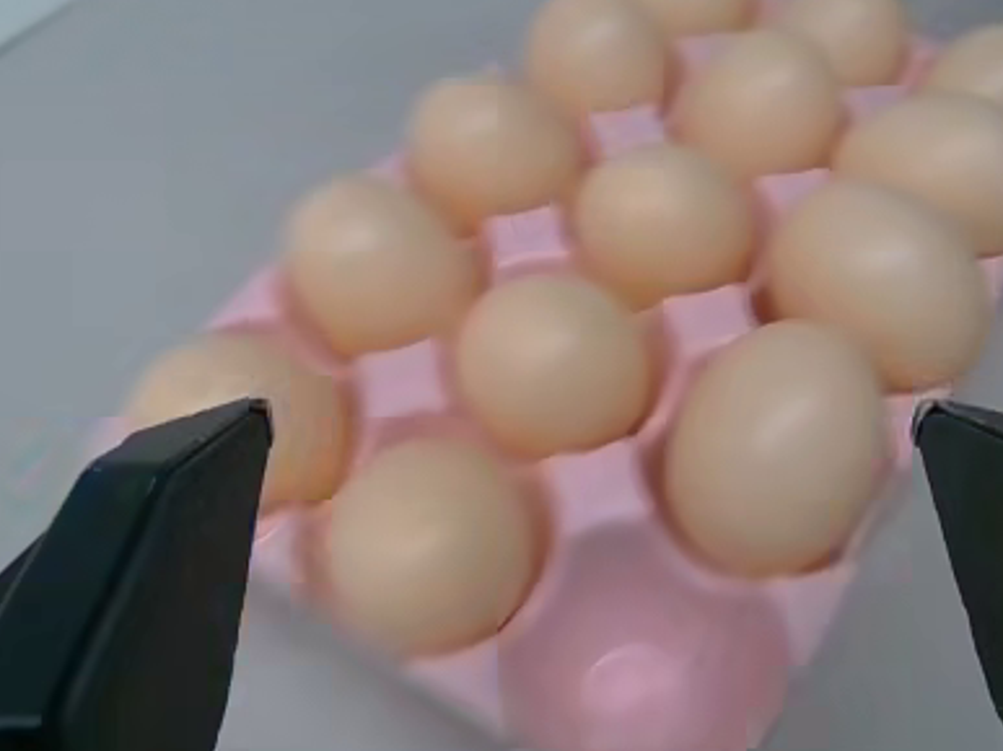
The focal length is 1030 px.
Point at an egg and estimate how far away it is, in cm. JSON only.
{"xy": [776, 451], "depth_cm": 17.2}
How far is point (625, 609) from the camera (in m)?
0.19
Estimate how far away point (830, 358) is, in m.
0.18
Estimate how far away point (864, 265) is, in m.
0.19
